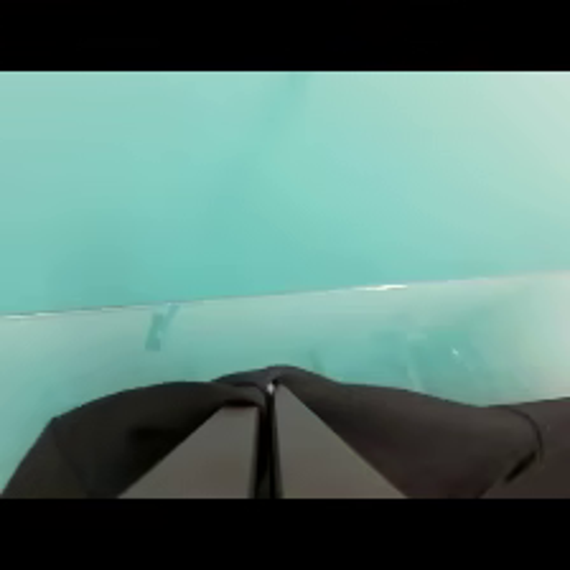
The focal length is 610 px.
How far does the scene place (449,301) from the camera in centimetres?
47.7

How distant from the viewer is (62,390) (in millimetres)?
339

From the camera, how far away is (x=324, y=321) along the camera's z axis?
1.398 feet

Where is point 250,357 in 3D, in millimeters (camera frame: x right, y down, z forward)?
(-10, 40, 391)

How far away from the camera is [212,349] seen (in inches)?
15.16

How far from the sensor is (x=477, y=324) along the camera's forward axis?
0.475m

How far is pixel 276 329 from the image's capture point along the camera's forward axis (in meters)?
0.409

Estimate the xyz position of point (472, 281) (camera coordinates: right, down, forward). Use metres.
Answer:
(0.168, -0.011, 0.498)

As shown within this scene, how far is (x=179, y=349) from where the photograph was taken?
377mm

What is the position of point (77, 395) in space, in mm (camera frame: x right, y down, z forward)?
(-105, 56, 340)

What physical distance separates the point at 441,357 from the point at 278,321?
12.7 cm

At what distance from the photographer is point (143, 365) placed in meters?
0.364

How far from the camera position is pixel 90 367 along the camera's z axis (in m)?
0.352
